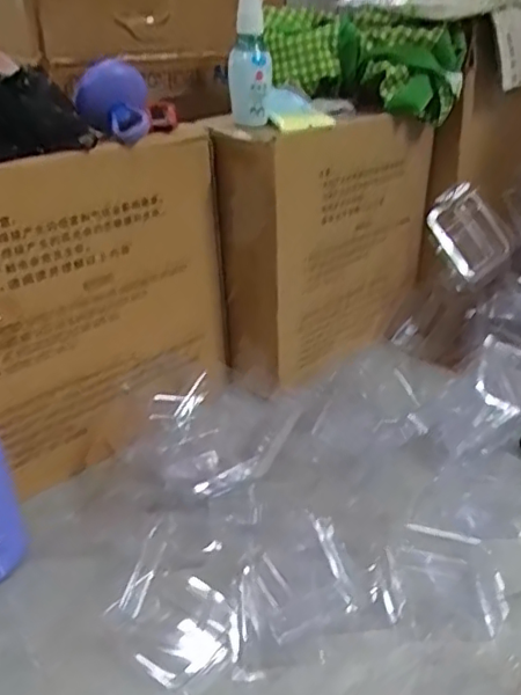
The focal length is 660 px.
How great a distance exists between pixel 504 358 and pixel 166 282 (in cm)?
34.9

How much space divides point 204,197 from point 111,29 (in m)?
0.287

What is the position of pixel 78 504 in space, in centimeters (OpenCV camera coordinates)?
(-15.8, 13.7, 57.7)

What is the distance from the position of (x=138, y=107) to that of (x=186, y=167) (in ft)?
0.206

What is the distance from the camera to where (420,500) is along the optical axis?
1.808 feet

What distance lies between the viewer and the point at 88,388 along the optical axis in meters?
0.610

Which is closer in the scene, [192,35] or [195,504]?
[195,504]

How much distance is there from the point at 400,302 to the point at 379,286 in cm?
5.9

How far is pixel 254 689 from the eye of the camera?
1.327ft

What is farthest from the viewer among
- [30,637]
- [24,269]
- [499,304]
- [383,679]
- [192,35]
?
[192,35]

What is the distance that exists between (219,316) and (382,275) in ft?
0.735

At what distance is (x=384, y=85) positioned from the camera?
0.705 m

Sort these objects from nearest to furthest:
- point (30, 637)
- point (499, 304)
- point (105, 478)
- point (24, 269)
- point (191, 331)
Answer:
point (30, 637)
point (24, 269)
point (105, 478)
point (191, 331)
point (499, 304)

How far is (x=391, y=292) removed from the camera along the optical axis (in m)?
0.829

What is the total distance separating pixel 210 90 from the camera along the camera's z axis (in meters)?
0.881

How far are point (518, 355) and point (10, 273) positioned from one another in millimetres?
484

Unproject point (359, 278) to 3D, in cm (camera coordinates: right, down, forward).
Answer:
(11.5, -7.9, 77.1)

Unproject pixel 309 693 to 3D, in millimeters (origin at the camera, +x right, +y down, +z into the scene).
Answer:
(31, 219, 401)

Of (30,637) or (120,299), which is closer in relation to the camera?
(30,637)

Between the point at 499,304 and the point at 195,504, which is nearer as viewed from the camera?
the point at 195,504

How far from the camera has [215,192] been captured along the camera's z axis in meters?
0.659

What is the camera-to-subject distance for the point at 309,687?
15.92 inches

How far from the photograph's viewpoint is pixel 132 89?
0.575 m
